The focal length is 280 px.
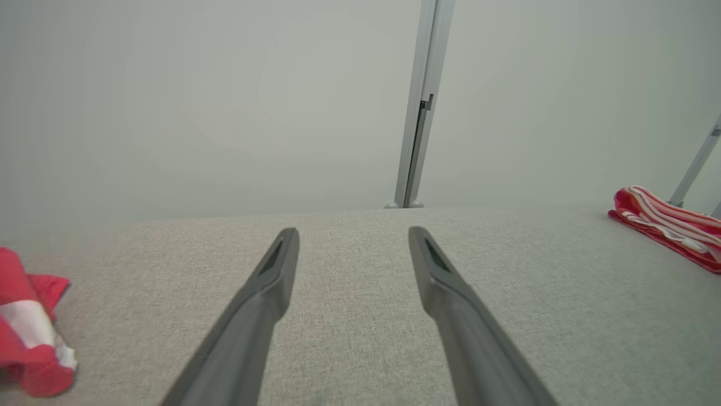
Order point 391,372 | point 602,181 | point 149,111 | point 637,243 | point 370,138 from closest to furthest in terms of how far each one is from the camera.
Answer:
point 391,372 → point 637,243 → point 149,111 → point 370,138 → point 602,181

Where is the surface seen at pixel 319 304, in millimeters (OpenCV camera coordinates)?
(-32, 83, 219)

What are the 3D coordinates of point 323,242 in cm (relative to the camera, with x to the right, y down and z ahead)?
(-4.0, 4.8, 30.3)

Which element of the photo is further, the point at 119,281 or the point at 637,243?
the point at 637,243

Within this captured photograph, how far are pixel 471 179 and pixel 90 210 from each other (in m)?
0.856

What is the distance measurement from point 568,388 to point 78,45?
2.381 ft

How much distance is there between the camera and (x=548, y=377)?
171mm

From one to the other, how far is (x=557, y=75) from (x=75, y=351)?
0.918 metres

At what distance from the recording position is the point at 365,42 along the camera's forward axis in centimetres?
53.5

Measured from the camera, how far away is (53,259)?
253mm

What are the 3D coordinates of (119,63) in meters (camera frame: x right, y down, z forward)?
(-0.399, -0.225, 0.441)

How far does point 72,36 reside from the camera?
40.6cm

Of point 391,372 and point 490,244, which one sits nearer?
point 391,372

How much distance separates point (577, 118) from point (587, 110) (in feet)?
0.102

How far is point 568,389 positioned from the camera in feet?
0.538

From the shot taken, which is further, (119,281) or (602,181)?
(602,181)

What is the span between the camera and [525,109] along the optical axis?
0.681 metres

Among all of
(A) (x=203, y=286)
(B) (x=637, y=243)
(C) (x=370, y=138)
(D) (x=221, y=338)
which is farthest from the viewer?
(C) (x=370, y=138)

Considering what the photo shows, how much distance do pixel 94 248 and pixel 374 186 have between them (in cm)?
51.3

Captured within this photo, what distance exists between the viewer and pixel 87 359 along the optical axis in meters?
0.166

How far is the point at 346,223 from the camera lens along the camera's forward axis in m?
0.353

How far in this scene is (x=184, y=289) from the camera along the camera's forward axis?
228 mm

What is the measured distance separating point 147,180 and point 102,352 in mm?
456
